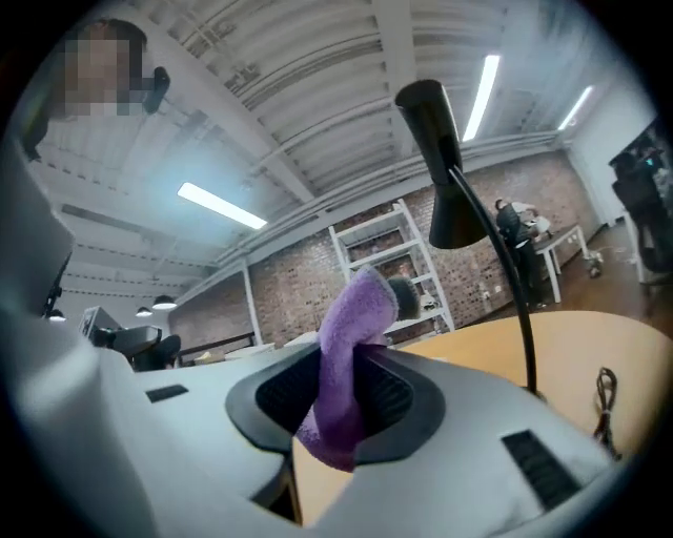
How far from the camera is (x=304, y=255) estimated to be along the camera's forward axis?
9.125ft

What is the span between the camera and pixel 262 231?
100.10 inches

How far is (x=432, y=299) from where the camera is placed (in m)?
1.617

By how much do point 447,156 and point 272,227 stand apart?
2.792 metres

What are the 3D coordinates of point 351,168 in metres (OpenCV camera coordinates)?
(0.232, -1.569, 2.339)

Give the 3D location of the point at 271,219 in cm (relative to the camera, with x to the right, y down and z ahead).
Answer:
(-124.1, -86.8, 280.4)

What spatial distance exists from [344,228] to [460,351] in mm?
2407

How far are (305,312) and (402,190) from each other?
2.633 meters

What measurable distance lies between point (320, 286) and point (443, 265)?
195.5 centimetres

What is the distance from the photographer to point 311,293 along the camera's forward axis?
8.636 feet

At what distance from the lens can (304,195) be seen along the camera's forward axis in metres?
2.155

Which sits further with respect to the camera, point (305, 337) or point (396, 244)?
point (396, 244)

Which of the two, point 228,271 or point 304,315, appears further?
point 228,271

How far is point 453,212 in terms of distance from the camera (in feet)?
0.676

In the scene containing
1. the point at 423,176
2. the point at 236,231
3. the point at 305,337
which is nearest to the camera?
the point at 305,337

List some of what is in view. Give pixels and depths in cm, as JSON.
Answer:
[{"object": "shade", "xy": [442, 178], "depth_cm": 17.2}, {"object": "cloth", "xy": [346, 357], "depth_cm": 9.4}]

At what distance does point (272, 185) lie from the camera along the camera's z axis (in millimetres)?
2145

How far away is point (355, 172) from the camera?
2.453m
